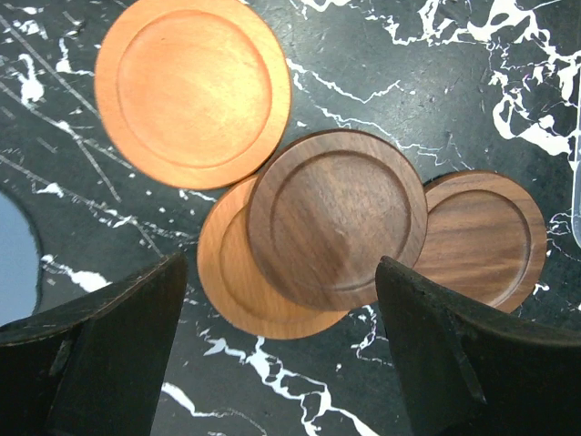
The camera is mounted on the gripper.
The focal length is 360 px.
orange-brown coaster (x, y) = (228,290)
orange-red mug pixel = Not in the image.
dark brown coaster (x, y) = (336,218)
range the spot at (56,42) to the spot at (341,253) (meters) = 0.16
